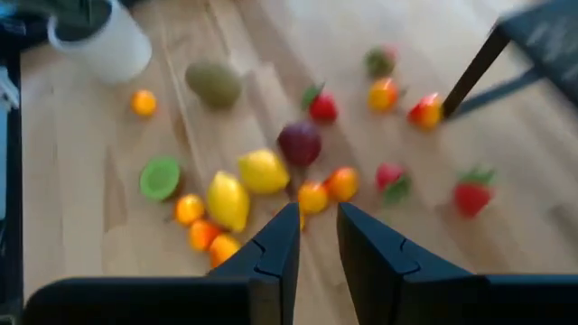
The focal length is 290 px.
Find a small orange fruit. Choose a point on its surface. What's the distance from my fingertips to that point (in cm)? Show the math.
Where the fingertips would meet: pixel (324, 213), depth ~ 10.9 cm
Small orange fruit: pixel (190, 208), depth ~ 30.3 cm
Forward = object depth - fingertip depth = 30.3 - 10.9 = 19.4 cm
Right of the fingertips ~ -12.0 cm
Down from the fingertips ~ 2.8 cm
Straight-line distance = sqrt(forward**2 + right**2 + down**2) = sqrt(19.4**2 + (-12.0)**2 + 2.8**2) = 23.0 cm
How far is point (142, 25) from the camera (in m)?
0.451
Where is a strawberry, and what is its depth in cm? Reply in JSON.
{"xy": [472, 190], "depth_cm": 26.9}
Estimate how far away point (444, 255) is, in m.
0.276
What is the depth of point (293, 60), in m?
0.383
